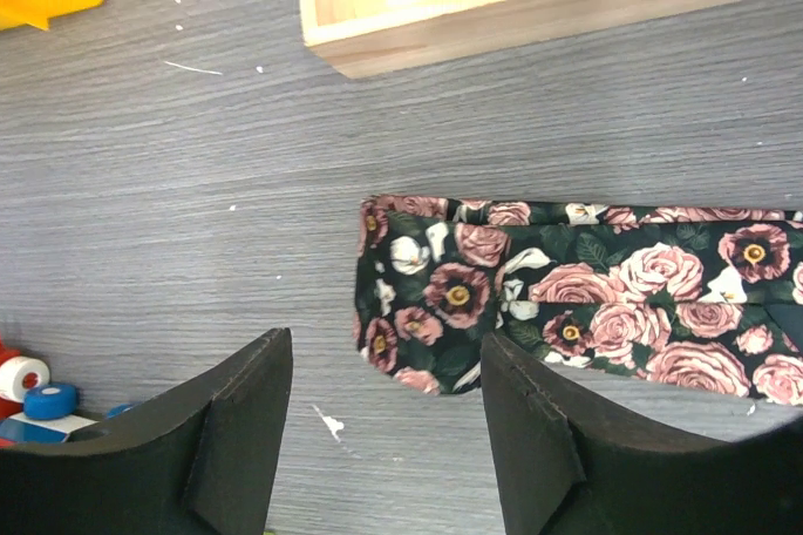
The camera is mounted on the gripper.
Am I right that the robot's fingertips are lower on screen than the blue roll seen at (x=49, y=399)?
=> No.
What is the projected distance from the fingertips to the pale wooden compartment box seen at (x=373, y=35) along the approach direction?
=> 11.7 centimeters.
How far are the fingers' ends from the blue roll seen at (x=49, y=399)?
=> 25.8 centimeters.
